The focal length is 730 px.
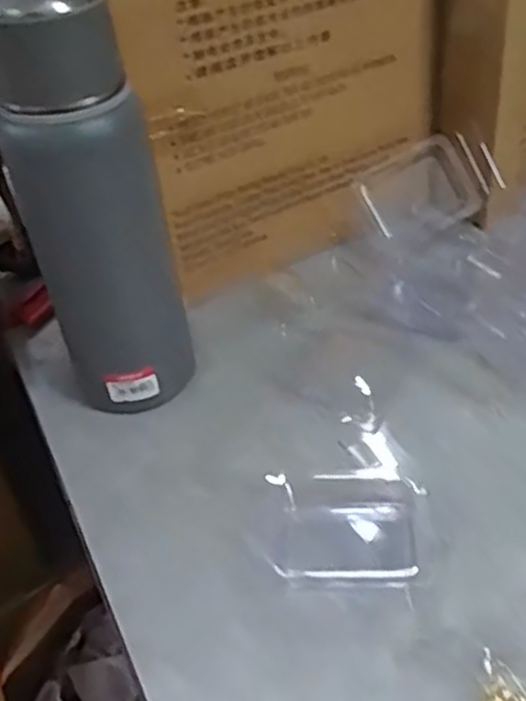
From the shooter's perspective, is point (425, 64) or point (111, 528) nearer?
point (111, 528)

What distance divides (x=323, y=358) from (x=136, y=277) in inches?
5.91

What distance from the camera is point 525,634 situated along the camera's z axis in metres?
0.38

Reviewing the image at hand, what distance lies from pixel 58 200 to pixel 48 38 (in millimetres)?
112

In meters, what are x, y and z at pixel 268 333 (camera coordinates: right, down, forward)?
(0.005, -0.015, 0.576)

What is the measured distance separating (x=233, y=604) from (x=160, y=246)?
0.723 feet

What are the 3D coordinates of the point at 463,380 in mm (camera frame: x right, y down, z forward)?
(142, 20, 516)

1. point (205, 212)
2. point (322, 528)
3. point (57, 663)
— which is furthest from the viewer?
point (57, 663)

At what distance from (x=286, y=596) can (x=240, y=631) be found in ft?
0.10

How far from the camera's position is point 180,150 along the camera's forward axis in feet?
1.70

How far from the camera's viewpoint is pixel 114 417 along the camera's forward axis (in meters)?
0.52

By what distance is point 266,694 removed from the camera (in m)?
0.37

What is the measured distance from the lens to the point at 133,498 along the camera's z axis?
475 mm

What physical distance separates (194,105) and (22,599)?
0.56m

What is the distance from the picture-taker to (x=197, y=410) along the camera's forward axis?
0.52 meters

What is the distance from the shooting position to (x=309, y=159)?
0.58 m

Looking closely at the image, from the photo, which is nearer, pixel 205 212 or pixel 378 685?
pixel 378 685

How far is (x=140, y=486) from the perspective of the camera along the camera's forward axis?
48.1cm

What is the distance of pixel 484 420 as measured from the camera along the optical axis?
1.611 ft

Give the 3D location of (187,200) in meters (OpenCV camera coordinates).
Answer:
(-0.055, -0.113, 0.546)

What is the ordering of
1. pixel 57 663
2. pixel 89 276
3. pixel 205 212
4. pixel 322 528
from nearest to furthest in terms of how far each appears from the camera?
pixel 322 528, pixel 89 276, pixel 205 212, pixel 57 663

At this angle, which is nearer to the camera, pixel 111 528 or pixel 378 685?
pixel 378 685

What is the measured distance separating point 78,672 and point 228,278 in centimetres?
39.4
